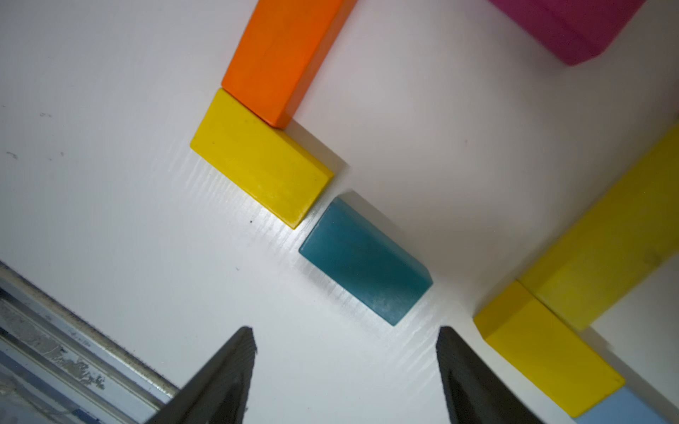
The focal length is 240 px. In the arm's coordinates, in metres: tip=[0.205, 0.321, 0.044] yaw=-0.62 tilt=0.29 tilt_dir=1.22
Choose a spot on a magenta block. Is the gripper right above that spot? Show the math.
Magenta block: at (576, 27)
Spot straight below the gripper: (346, 296)
Gap right in the picture ≈ 0.082 m
Gap up in the picture ≈ 0.112 m
Picture right, in the arm's axes = (cos(yaw), sin(yaw)) = (cos(-0.62), sin(-0.62)) = (0.814, -0.581)
Picture up, in the arm's axes = (-sin(yaw), cos(yaw)) = (0.581, 0.814)
Move = gap right × picture right + gap up × picture up = 0.082 × (0.814, -0.581) + 0.112 × (0.581, 0.814) = (0.132, 0.044) m
Goal = tip + move = (0.205, 0.321) + (0.132, 0.044) = (0.337, 0.365) m
Distance to move = √(0.132² + 0.044²) = 0.139 m
Lined up (within 0.02 m)? 0.139 ≥ 0.02, so no
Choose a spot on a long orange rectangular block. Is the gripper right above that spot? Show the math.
Long orange rectangular block: at (291, 33)
Spot straight below the gripper: (346, 296)
Gap right in the picture ≈ -0.023 m
Gap up in the picture ≈ 0.115 m
Picture right, in the arm's axes = (cos(yaw), sin(yaw)) = (cos(-0.62), sin(-0.62)) = (0.814, -0.581)
Picture up, in the arm's axes = (-sin(yaw), cos(yaw)) = (0.581, 0.814)
Move = gap right × picture right + gap up × picture up = -0.023 × (0.814, -0.581) + 0.115 × (0.581, 0.814) = (0.048, 0.107) m
Goal = tip + move = (0.205, 0.321) + (0.048, 0.107) = (0.253, 0.428) m
Distance to move = √(0.048² + 0.107²) = 0.117 m
Lined up (within 0.02 m)? 0.117 ≥ 0.02, so no
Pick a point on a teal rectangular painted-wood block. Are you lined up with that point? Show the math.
Teal rectangular painted-wood block: at (345, 246)
Spot straight below the gripper: (346, 296)
Gap right in the picture ≈ 0.000 m
Gap up in the picture ≈ 0.032 m
Picture right, in the arm's axes = (cos(yaw), sin(yaw)) = (cos(-0.62), sin(-0.62)) = (0.814, -0.581)
Picture up, in the arm's axes = (-sin(yaw), cos(yaw)) = (0.581, 0.814)
Move = gap right × picture right + gap up × picture up = 0.000 × (0.814, -0.581) + 0.032 × (0.581, 0.814) = (0.019, 0.026) m
Goal = tip + move = (0.205, 0.321) + (0.019, 0.026) = (0.224, 0.347) m
Distance to move = √(0.019² + 0.026²) = 0.032 m
Lined up (within 0.02 m)? 0.032 ≥ 0.02, so no
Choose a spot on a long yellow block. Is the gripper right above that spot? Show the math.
Long yellow block: at (251, 151)
Spot straight below the gripper: (346, 296)
Gap right in the picture ≈ -0.043 m
Gap up in the picture ≈ 0.072 m
Picture right, in the arm's axes = (cos(yaw), sin(yaw)) = (cos(-0.62), sin(-0.62)) = (0.814, -0.581)
Picture up, in the arm's axes = (-sin(yaw), cos(yaw)) = (0.581, 0.814)
Move = gap right × picture right + gap up × picture up = -0.043 × (0.814, -0.581) + 0.072 × (0.581, 0.814) = (0.007, 0.084) m
Goal = tip + move = (0.205, 0.321) + (0.007, 0.084) = (0.212, 0.405) m
Distance to move = √(0.007² + 0.084²) = 0.084 m
Lined up (within 0.02 m)? 0.084 ≥ 0.02, so no
